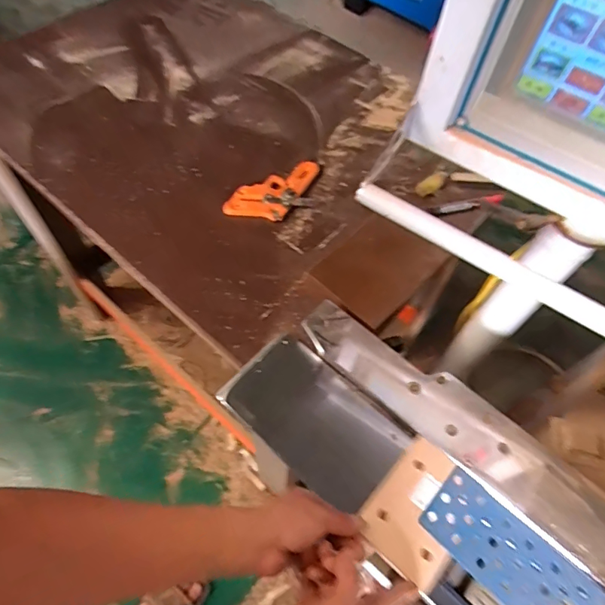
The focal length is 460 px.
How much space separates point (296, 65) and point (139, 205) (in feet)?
1.71

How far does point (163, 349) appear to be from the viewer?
1545mm

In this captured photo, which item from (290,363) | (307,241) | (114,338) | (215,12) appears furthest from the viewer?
(114,338)

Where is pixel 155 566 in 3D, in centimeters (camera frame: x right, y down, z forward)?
(-12.7, 22.9, 39.8)

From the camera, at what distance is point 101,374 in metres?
1.51

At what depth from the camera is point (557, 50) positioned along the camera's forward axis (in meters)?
0.37

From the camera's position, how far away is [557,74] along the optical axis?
0.38m

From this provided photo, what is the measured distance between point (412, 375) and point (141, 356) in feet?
3.75

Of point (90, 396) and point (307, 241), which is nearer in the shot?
point (307, 241)

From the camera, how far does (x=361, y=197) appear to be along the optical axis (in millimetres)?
455

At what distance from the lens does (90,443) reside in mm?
1427

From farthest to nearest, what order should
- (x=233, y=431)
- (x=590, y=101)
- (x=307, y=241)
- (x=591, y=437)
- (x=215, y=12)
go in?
(x=233, y=431)
(x=215, y=12)
(x=591, y=437)
(x=307, y=241)
(x=590, y=101)

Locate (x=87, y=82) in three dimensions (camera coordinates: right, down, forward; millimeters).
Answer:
(-448, -459, 958)

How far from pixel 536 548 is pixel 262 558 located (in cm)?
28.0

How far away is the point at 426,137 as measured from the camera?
1.555 ft

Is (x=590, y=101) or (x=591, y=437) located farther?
(x=591, y=437)

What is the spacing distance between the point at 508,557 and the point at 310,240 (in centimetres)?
50.4

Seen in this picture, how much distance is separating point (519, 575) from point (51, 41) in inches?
48.08

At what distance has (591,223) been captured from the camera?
19.13 inches

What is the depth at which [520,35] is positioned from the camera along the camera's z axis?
37.6 cm

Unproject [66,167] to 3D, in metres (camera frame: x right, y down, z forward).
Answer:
(-0.415, -0.238, 0.808)

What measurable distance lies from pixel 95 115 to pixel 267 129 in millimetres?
329

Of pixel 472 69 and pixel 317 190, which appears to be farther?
pixel 317 190
